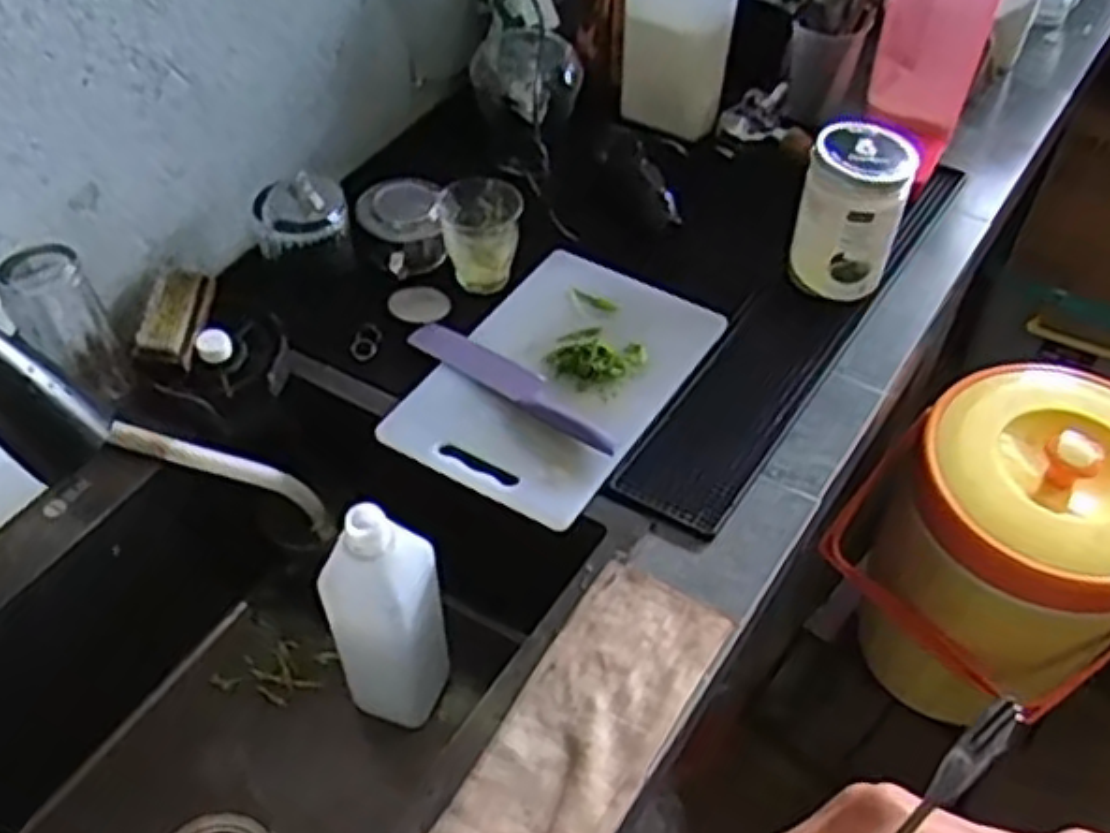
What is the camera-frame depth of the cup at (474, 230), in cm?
99.7
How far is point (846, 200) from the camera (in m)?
0.938
